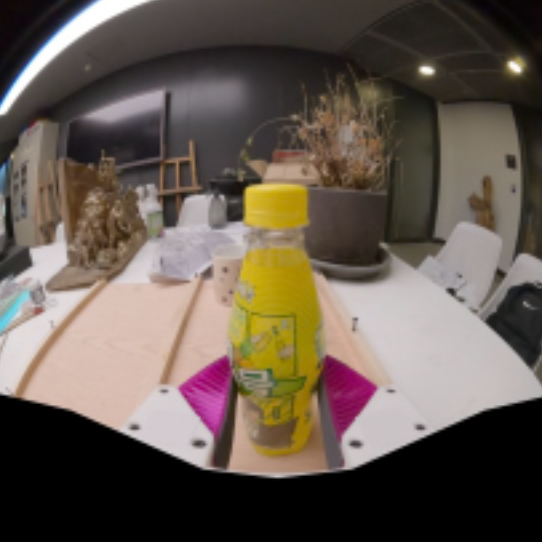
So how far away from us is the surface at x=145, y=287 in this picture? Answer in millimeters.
approx. 498 mm
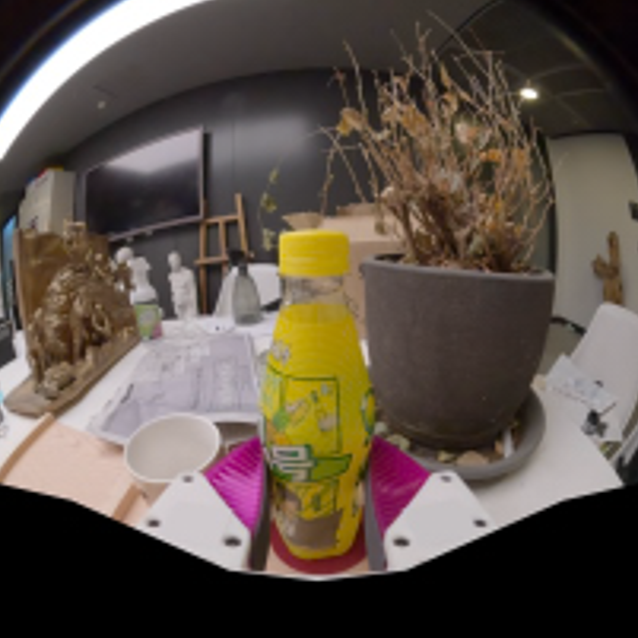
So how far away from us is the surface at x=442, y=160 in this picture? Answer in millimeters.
approx. 287 mm
